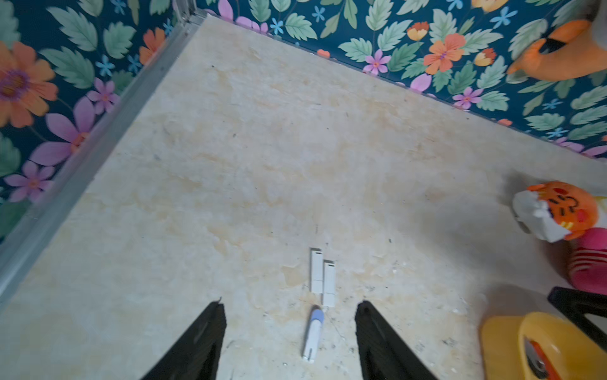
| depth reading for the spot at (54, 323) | 9.6 inches |
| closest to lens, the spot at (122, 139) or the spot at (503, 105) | the spot at (122, 139) |
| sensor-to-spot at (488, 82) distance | 19.1 inches |
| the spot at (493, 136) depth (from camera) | 20.6 inches |
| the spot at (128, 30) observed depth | 15.2 inches |
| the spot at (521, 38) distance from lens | 16.3 inches |
